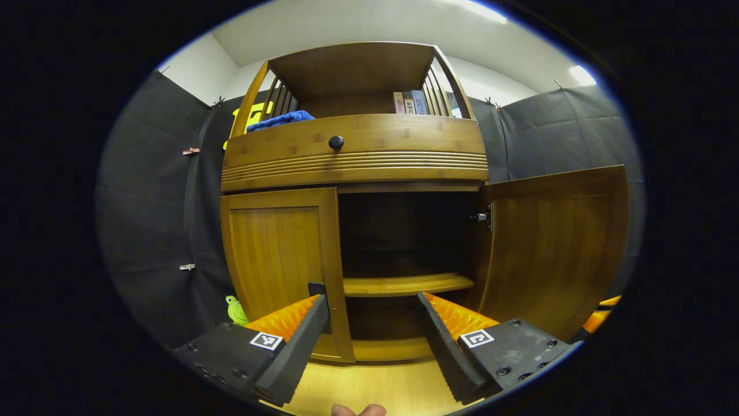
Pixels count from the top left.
Input: Looking at this photo, what's the depth of point column 478, row 167? I need it in m.
Output: about 0.296 metres
Input: distance point column 524, row 190 and point column 478, row 167
I need it in m.
Output: about 0.127 metres
Input: When you look at this picture and think about how far things are from the camera, which would you say is nearer, point column 515, row 198 or point column 435, row 121?
Output: point column 515, row 198
Input: Looking at this photo, is point column 423, row 213 or point column 427, row 119 farther from where the picture was taken?
Output: point column 423, row 213
Input: For this image, determine the depth of point column 524, row 190. I need it in m.
Output: about 0.185 metres
Input: Along the viewing direction, how far away is point column 434, row 170? I need it in m.
Output: about 0.304 metres
Input: distance from point column 427, row 119 to point column 515, row 198? I need it in m.
Output: about 0.230 metres
Input: What is the Euclidean distance between point column 434, row 170 and point column 435, row 121? I need it in m.
Output: about 0.118 metres
